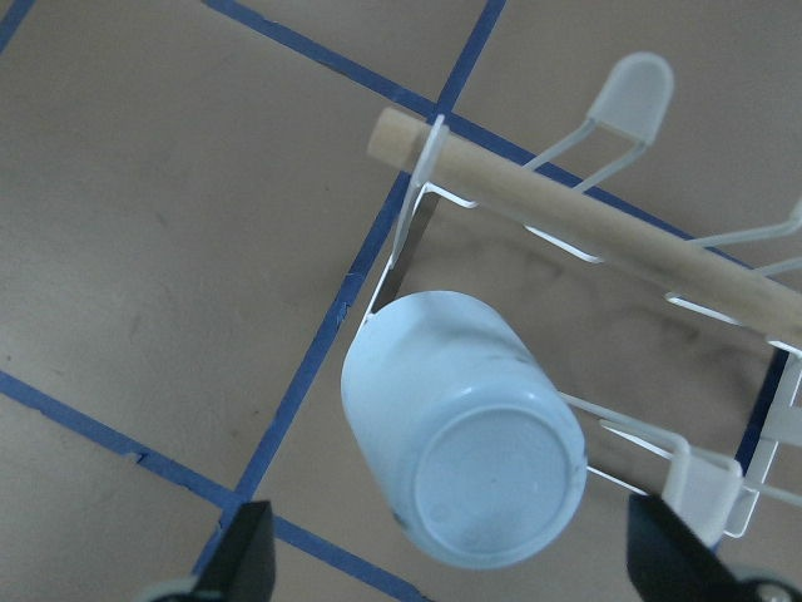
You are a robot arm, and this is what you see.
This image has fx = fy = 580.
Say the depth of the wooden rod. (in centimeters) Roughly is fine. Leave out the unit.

15

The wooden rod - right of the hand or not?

Yes

